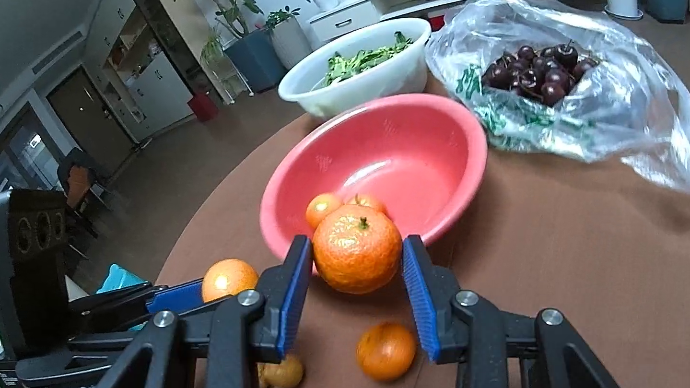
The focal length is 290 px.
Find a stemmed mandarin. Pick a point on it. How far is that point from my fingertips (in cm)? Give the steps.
Where the fingertips would meet: at (359, 248), depth ≈ 12.9 cm
Stemmed mandarin: at (358, 253), depth ≈ 10.4 cm
Ahead = object depth - fingertip depth = 10.4 - 12.9 = -2.5 cm
Right of the fingertips ≈ -0.1 cm
Down from the fingertips ≈ -0.5 cm
Total distance = √(ahead² + right² + down²) = √((-2.5)² + (-0.1)² + (-0.5)²) = 2.6 cm
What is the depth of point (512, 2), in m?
0.229
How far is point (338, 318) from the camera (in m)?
0.198
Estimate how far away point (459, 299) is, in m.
0.072
